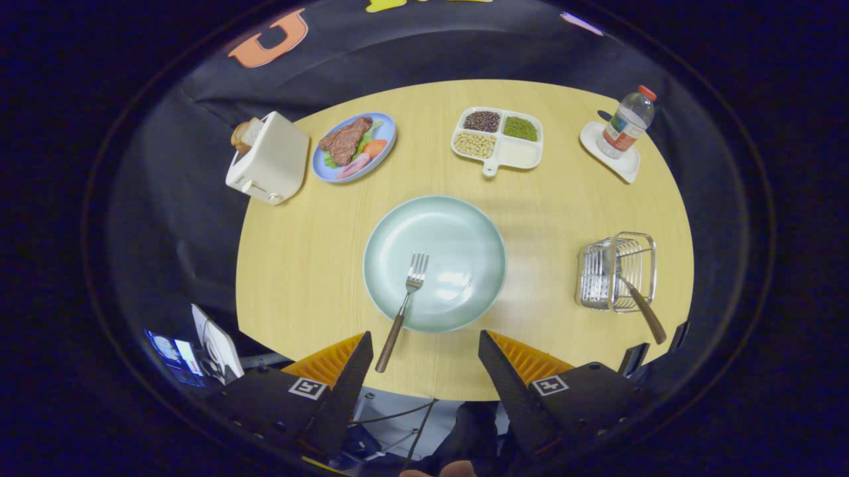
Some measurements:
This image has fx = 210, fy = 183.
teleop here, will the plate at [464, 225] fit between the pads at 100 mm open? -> no
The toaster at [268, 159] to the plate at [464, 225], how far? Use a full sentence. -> The Euclidean distance from the toaster at [268, 159] to the plate at [464, 225] measures 386 mm.
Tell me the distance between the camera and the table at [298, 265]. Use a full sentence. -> The table at [298, 265] has a depth from the camera of 354 mm.
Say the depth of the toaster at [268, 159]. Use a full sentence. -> The distance from the camera to the toaster at [268, 159] is 284 mm.
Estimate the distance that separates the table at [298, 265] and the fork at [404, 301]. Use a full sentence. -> The real-world distance between the table at [298, 265] and the fork at [404, 301] is approximately 235 mm.
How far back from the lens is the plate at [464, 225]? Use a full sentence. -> Seen from the camera, the plate at [464, 225] lies at a depth of 301 mm.
